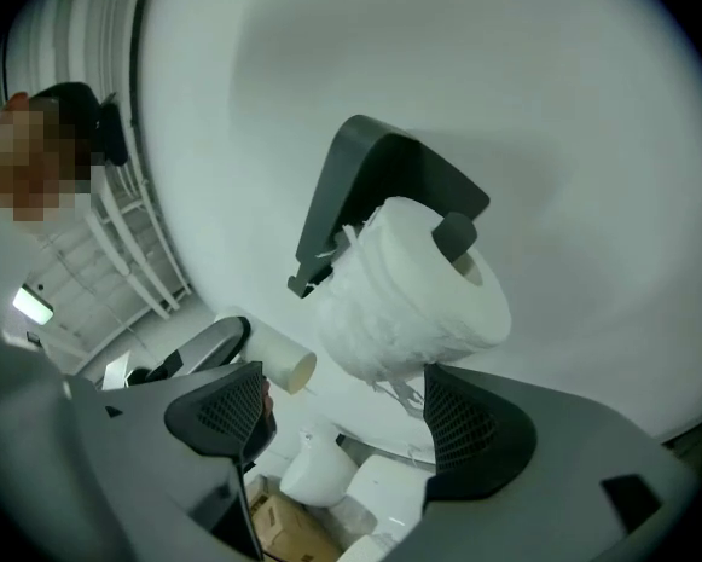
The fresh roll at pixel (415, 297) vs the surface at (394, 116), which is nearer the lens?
fresh roll at pixel (415, 297)
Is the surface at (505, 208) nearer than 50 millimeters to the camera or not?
No
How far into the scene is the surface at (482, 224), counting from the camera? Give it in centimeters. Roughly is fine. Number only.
14
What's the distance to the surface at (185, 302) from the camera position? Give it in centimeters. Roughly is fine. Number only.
171
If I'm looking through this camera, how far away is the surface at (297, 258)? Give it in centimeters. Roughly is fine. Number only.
14
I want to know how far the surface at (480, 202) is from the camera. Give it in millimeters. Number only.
127
